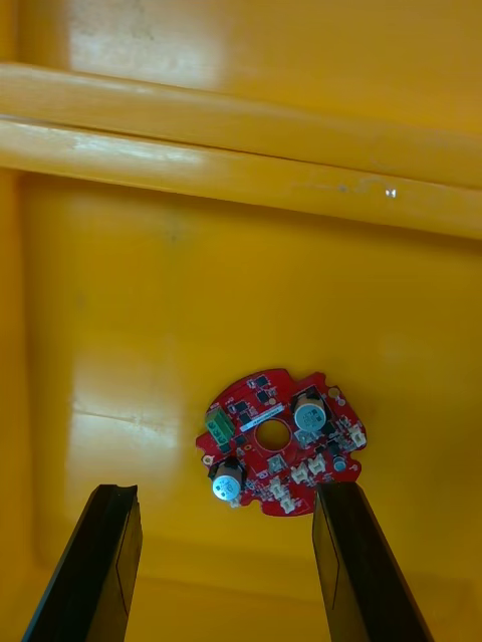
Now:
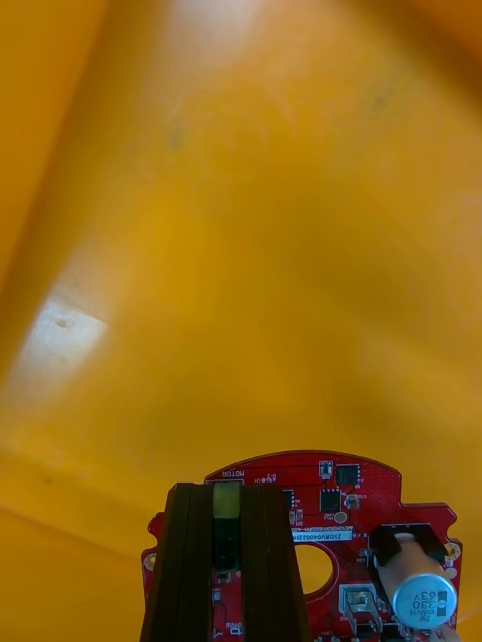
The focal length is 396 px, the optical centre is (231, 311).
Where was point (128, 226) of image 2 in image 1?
[81, 355]
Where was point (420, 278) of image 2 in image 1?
[259, 317]
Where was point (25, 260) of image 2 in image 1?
[36, 395]
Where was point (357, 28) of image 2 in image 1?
[143, 212]
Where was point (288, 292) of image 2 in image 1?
[187, 357]
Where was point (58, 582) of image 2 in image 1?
[139, 614]
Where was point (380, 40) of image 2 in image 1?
[157, 212]
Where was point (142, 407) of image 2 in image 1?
[140, 463]
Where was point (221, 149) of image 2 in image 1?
[108, 296]
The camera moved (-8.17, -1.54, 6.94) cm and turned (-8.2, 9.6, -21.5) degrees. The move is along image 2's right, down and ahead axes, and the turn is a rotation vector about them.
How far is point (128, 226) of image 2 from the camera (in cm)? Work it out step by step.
Same point in image 1: (81, 355)
Lens distortion: small
With the camera's turn undone = (81, 355) rotated by (8.2, -9.6, 21.5) degrees = (4, 224)
Parallax in x = 4 - 128 = -124 px
Pixels from centre = 4 - 231 = -227 px
Depth = (focal length * move right - pixels from centre * move ahead) / parallax = (396 * (-8.17) - (-227) * 6.94) / (-124) = (-3235.32 - (-1575.38)) / (-124) = -1659.94 / (-124) = 13.4 cm
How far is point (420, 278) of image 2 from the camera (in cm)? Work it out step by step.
Same point in image 1: (259, 317)
Lens distortion: small
With the camera's turn undone = (259, 317) rotated by (8.2, -9.6, 21.5) degrees = (200, 259)
Parallax in x = 200 - 420 = -220 px
Pixels from centre = 200 - 231 = -31 px
Depth = (focal length * move right - pixels from centre * move ahead) / parallax = (396 * (-8.17) - (-31) * 6.94) / (-220) = (-3235.32 - (-215.14)) / (-220) = -3020.18 / (-220) = 13.7 cm
